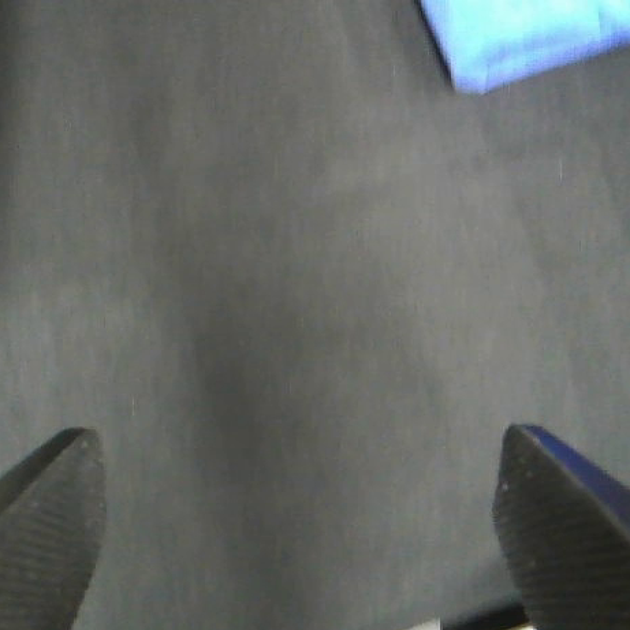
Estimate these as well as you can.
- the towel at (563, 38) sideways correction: Right: 7.0 inches.
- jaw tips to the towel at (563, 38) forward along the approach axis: 14.6 inches.
